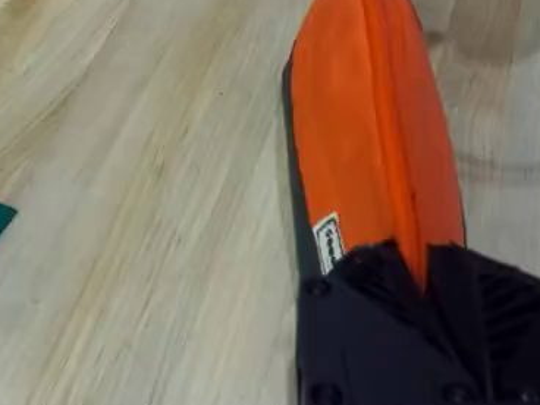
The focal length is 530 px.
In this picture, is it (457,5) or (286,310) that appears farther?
(457,5)

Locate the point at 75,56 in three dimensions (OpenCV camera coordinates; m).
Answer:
(-0.134, -0.101, 0.378)

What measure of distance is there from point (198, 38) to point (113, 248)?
6.45 inches

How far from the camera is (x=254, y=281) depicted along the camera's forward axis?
29.0 cm

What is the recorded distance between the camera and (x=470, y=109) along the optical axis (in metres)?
0.335

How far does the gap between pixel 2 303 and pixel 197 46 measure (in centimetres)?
20.5

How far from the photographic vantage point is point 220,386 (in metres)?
0.264

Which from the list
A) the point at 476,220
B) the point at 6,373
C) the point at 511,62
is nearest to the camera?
the point at 6,373

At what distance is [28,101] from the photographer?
36.2cm

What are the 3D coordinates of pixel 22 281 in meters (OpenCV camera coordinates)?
(-0.136, 0.043, 0.299)

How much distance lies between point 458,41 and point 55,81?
0.275 m

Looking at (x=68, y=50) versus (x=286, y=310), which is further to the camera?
(x=68, y=50)

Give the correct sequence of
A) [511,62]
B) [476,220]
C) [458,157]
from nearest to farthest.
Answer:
[476,220]
[458,157]
[511,62]

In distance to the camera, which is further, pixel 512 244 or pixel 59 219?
pixel 59 219

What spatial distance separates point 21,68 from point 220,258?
205mm

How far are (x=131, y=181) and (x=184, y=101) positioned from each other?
6.5 cm

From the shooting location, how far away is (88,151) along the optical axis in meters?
0.338

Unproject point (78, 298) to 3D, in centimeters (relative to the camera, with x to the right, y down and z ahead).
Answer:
(-10.3, 5.2, 29.2)

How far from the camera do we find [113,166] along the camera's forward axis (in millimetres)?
332

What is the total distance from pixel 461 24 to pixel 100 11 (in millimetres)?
259

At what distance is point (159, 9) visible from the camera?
396 mm

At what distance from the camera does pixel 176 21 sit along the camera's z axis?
389 mm

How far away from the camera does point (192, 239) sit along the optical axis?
304 mm
